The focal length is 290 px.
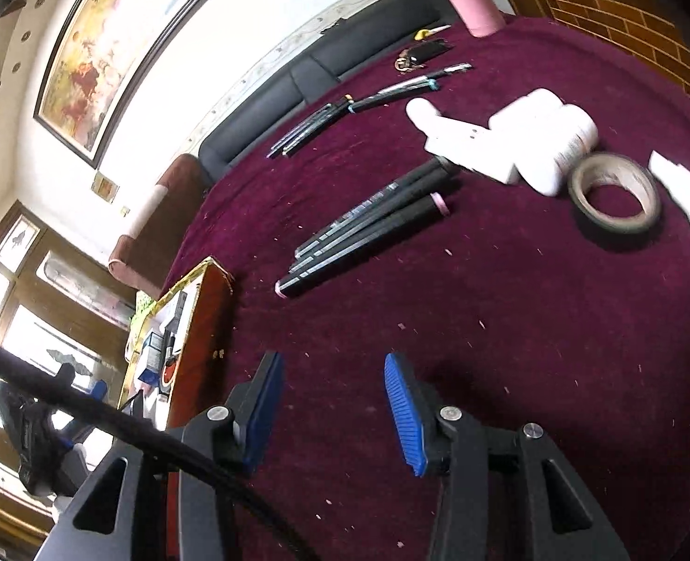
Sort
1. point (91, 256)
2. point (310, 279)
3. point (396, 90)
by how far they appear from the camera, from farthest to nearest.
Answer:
point (91, 256) > point (396, 90) > point (310, 279)

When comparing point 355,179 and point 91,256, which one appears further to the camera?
point 91,256

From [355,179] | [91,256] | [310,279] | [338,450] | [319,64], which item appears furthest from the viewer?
[91,256]

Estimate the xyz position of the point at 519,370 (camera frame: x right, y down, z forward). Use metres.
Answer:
(0.077, 0.039, 0.105)

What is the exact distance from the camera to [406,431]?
82 mm

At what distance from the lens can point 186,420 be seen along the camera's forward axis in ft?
0.67

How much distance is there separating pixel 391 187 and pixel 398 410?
0.518 feet

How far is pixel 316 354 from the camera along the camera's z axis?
0.18m

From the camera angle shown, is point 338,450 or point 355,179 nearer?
point 338,450

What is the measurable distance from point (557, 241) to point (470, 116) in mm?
159

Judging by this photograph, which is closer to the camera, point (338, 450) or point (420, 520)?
point (420, 520)

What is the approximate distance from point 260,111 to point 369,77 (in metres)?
1.09

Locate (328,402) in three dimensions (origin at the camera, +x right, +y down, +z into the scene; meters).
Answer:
(-0.009, 0.072, 0.159)

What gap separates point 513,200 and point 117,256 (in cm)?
153.8

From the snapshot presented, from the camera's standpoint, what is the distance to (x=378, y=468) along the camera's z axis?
0.12 metres

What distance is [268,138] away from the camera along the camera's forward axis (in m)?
0.62

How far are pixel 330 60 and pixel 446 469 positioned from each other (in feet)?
4.88

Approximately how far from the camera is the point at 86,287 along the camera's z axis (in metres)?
2.17

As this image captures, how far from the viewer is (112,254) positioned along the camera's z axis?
1095 mm

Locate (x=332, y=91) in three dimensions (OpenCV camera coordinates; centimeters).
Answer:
(-2.2, -40.7, 51.9)

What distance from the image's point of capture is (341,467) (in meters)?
0.13

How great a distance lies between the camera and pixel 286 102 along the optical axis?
48.30 inches

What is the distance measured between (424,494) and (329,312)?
13.2 cm
